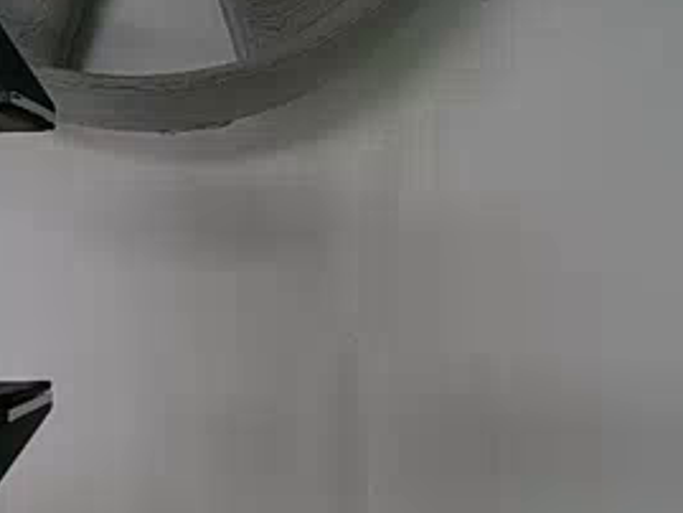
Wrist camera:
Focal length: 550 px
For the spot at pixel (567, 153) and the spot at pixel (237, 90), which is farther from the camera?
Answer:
The spot at pixel (567, 153).
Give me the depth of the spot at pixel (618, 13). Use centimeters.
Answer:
26.6 cm.
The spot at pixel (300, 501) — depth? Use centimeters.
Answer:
23.6 cm.
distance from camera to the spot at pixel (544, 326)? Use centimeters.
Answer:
25.4 cm.
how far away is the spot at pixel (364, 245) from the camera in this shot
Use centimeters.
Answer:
24.5 cm.
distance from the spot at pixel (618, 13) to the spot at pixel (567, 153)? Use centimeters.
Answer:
7.1 cm.
